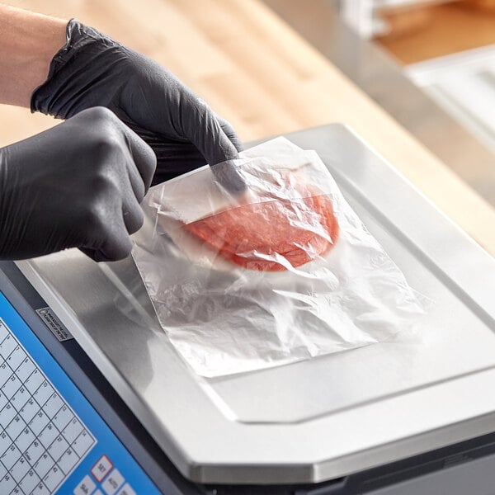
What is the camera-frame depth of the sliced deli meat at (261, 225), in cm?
116.5
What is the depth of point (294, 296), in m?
1.152
